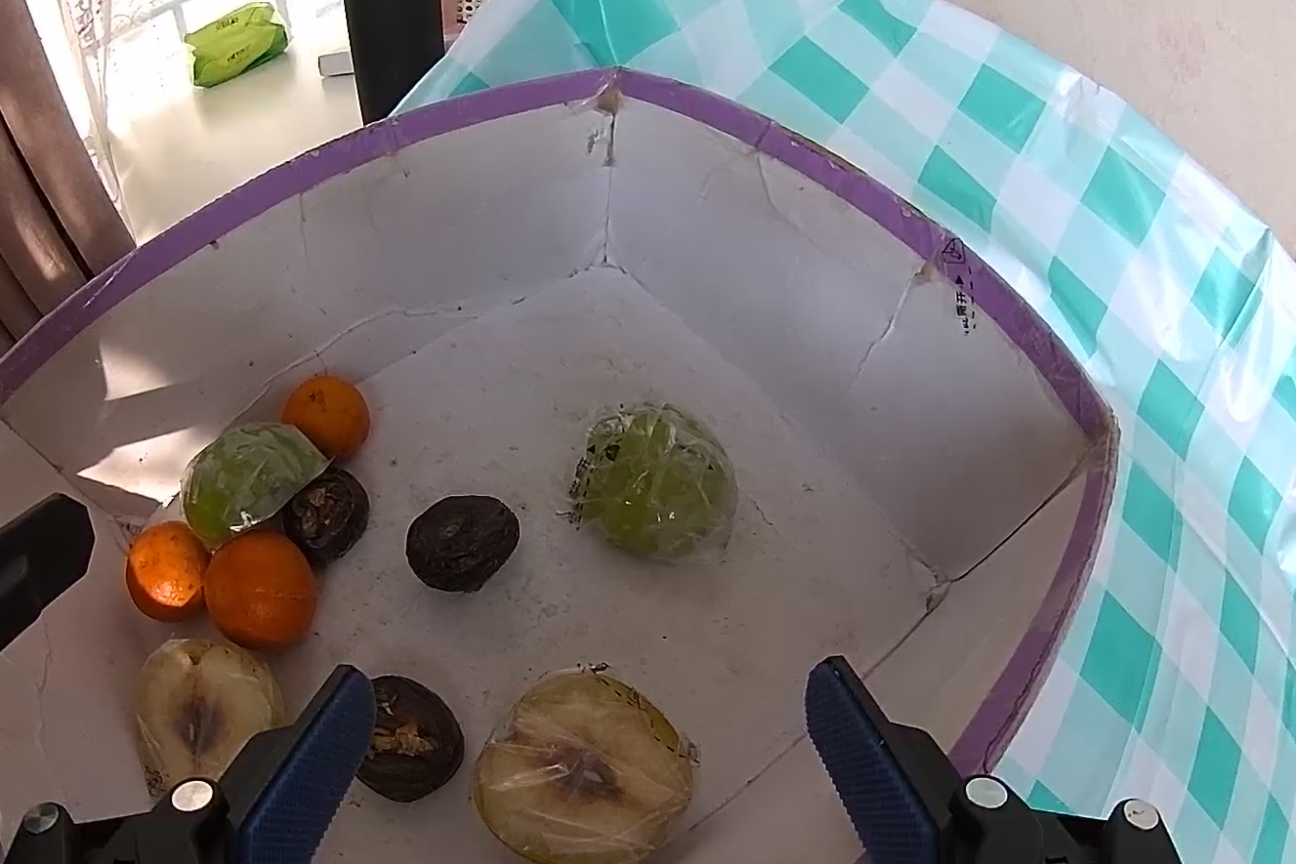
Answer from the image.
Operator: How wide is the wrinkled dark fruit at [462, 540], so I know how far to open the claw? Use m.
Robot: Around 0.04 m, I'd say.
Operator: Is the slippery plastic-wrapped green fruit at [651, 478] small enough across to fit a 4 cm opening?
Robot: nope
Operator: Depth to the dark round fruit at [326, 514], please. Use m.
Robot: I'd say 0.22 m.
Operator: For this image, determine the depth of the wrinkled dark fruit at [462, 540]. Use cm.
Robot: The depth is 20 cm.
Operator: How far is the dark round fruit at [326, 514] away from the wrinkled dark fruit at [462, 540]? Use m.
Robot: I get 0.06 m.
